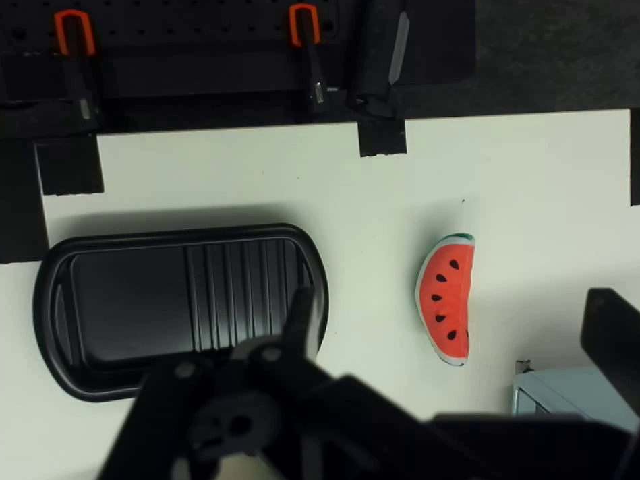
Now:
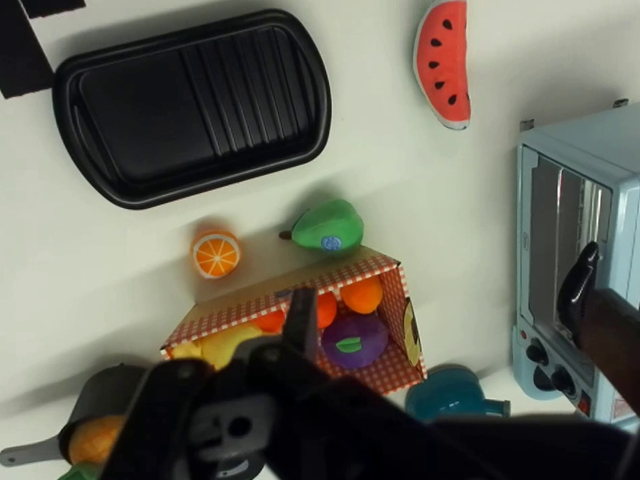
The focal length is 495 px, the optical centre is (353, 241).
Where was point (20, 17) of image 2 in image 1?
[34, 192]
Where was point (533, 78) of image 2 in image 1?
[531, 321]
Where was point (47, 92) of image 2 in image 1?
[36, 264]
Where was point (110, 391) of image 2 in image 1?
out of view
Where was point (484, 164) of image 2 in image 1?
[476, 399]
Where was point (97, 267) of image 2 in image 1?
[22, 461]
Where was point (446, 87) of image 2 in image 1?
[446, 322]
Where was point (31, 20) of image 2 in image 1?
[44, 196]
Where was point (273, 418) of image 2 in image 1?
on the gripper
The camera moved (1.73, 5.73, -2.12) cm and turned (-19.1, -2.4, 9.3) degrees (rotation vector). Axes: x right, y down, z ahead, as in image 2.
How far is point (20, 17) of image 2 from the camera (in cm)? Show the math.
In image 1: (34, 192)
Lens distortion: small
With the camera's turn undone = (34, 192) rotated by (19.1, 2.4, -9.3) degrees = (23, 73)
Disparity in y = 73 − 17 = 56 px
Pixels from centre = 73 − 241 = -168 px
Depth = (focal length × move down − pixels from centre × move ahead) / disparity = (495 × 5.73 − (-168) × (-2.12)) / 56 = (2836.35 − 356.16) / 56 = 2480.19 / 56 = 44.3 cm
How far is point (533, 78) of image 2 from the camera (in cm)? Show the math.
In image 1: (531, 321)
Lens distortion: small
With the camera's turn undone = (531, 321) rotated by (19.1, 2.4, -9.3) degrees = (554, 122)
Disparity in y = 122 − 78 = 44 px
Pixels from centre = 122 − 241 = -119 px
Depth = (focal length × move down − pixels from centre × move ahead) / disparity = (495 × 5.73 − (-119) × (-2.12)) / 44 = (2836.35 − 252.28) / 44 = 2584.07 / 44 = 58.7 cm
